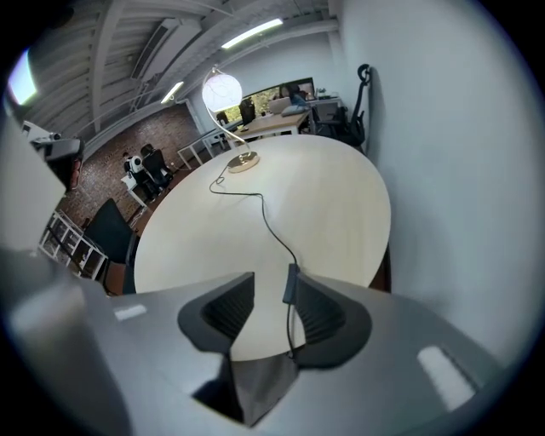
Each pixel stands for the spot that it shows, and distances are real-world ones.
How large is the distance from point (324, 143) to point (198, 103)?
5758 millimetres

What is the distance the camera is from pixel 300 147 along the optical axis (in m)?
0.524

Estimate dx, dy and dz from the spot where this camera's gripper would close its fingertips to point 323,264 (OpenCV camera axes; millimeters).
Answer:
(84, 29, 88)

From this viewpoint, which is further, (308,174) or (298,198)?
(308,174)

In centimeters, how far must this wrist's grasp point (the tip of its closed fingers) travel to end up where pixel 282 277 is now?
10.7

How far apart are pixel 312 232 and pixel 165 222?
549 millimetres

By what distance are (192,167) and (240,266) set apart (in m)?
4.612

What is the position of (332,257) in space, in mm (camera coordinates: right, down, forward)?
(94, 73, 197)

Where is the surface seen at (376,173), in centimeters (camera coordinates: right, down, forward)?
(28.4, -11.4, 29.7)

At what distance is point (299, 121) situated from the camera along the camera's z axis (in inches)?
37.96

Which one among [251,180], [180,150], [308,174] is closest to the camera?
[308,174]

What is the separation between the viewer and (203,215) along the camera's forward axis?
0.378 m

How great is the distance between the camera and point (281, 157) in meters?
0.503

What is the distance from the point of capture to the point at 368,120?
1102 mm

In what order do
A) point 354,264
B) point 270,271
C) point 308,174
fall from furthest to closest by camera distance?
point 308,174
point 270,271
point 354,264

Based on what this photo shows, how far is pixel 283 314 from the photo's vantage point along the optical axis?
159 mm

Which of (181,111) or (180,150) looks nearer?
(180,150)

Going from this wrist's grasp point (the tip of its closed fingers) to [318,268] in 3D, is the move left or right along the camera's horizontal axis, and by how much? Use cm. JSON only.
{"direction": "right", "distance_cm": 7.7}

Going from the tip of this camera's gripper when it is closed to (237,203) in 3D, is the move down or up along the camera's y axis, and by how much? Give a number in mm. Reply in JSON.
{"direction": "up", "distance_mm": 82}

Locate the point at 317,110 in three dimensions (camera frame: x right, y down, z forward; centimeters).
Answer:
(101.6, -252.8, 255.4)

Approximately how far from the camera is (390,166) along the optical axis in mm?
727

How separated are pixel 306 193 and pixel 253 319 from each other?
11.20 inches

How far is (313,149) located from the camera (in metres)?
0.481

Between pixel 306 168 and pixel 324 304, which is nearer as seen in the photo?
pixel 324 304

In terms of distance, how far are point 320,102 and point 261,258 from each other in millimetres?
3077

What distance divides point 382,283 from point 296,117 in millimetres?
1526

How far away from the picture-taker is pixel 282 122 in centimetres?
99.3
